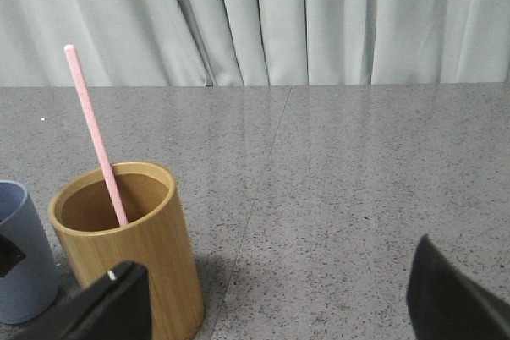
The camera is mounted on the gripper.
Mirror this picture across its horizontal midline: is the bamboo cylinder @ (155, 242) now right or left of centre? Left.
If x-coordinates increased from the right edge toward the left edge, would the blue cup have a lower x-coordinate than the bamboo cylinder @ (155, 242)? No.
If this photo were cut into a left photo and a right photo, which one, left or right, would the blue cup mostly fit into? Left.
